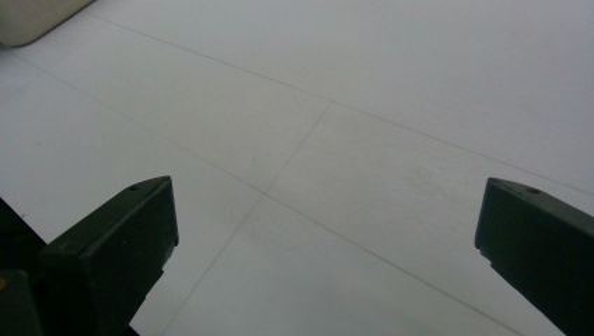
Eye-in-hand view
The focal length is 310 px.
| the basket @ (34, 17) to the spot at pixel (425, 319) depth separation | 19.2 centimetres |
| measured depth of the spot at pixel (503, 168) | 19.0 centimetres |
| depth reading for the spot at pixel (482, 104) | 21.8 centimetres |
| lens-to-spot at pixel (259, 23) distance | 31.3 centimetres |
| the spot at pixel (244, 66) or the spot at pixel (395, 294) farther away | the spot at pixel (244, 66) |
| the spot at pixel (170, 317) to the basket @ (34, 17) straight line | 38.4 centimetres |
